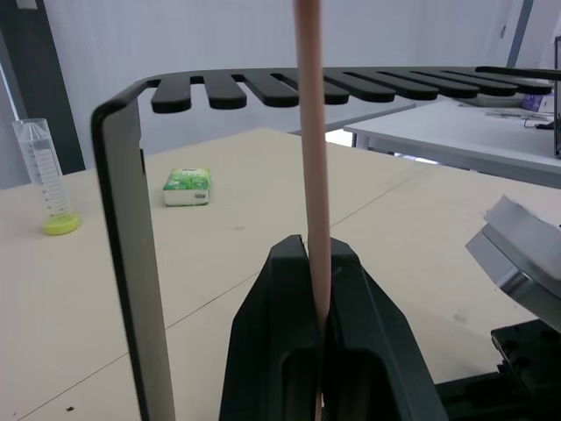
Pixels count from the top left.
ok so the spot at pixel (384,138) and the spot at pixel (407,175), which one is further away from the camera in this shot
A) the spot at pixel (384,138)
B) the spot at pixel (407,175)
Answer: A
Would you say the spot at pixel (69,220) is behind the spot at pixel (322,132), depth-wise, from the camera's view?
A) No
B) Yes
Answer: B
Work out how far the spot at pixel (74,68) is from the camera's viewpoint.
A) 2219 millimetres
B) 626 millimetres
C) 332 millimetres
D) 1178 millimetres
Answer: B
